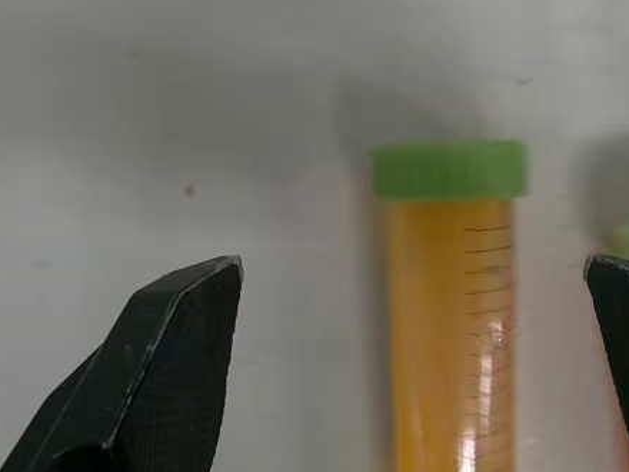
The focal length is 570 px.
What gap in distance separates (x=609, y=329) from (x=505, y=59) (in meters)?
0.072

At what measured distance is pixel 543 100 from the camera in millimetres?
132

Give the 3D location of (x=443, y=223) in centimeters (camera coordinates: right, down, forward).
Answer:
(2.8, -0.3, 12.0)

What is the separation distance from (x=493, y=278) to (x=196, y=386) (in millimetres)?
72

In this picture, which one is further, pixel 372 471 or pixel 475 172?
pixel 372 471

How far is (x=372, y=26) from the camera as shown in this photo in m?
0.133

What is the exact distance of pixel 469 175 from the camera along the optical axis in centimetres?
11.5

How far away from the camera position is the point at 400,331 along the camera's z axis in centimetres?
13.0

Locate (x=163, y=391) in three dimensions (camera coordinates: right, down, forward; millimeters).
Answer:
(-18, 18, 69)

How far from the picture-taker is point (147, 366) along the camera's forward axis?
0.066 meters

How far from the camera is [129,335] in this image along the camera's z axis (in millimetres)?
70

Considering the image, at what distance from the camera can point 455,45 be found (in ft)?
0.434

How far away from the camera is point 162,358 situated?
0.069 m

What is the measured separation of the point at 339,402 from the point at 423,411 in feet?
0.074

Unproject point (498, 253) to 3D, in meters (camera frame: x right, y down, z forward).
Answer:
(0.041, 0.004, 0.123)

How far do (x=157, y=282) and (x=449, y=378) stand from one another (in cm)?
7.1

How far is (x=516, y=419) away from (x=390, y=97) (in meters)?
0.085

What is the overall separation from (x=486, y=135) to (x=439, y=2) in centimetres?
3.4

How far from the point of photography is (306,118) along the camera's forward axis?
5.34 inches
